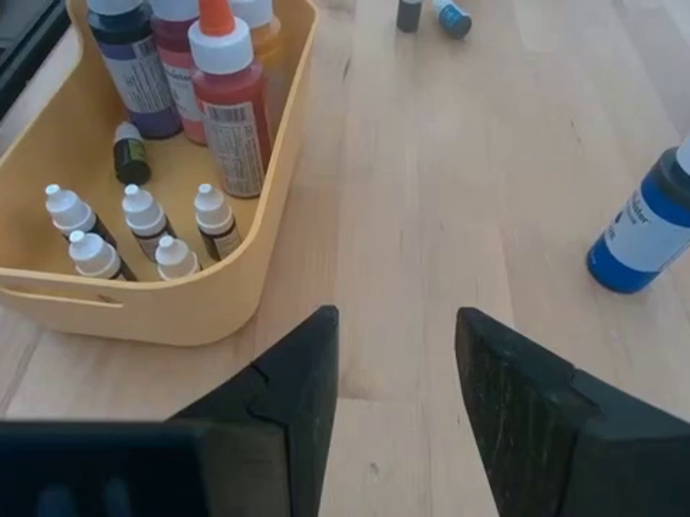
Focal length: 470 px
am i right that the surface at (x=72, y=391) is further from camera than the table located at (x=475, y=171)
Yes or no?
no
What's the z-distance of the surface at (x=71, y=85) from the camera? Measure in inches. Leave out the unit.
10.2
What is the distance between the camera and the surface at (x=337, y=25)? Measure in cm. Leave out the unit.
38.7
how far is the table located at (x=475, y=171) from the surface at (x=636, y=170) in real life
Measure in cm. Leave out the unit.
10.7
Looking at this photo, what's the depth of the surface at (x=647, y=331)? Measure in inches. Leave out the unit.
9.1
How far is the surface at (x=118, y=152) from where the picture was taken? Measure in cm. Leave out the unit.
27.3
